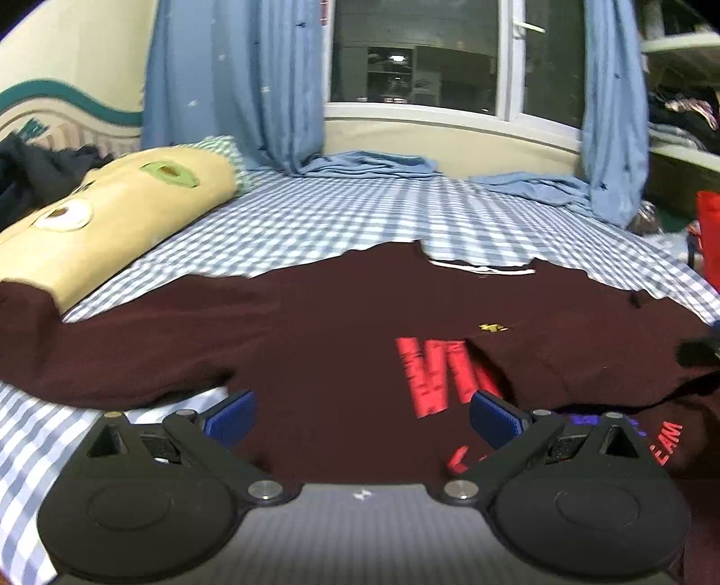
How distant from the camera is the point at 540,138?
1.148 metres

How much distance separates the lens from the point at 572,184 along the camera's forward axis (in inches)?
42.41

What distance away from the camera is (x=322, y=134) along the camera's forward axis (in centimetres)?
119.9

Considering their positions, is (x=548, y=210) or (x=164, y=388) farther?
(x=548, y=210)

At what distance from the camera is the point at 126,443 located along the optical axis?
0.066m

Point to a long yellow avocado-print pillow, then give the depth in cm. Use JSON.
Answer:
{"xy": [125, 212], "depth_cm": 46.4}

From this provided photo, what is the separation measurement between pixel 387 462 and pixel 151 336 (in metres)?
0.251

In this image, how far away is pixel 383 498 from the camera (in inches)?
2.27

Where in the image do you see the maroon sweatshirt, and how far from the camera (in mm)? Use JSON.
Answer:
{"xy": [324, 333], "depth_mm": 310}

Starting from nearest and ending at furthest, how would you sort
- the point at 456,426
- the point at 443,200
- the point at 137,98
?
1. the point at 456,426
2. the point at 443,200
3. the point at 137,98

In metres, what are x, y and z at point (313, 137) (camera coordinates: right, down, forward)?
(-0.200, -0.685, 1.170)

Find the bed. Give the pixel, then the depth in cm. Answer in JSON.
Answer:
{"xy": [450, 220], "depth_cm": 70.7}

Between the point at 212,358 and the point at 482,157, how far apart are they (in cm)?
136.8

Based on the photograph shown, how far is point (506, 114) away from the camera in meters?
1.191

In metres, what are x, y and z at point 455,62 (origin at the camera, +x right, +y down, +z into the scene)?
(0.401, -1.112, 1.139)

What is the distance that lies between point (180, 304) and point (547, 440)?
14.16 inches

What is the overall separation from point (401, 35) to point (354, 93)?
0.370 meters

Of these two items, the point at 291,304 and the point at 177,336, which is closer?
the point at 177,336

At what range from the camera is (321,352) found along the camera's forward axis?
28.6cm

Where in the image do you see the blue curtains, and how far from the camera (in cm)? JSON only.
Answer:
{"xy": [233, 85], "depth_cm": 107.9}

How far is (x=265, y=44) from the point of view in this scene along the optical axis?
944mm
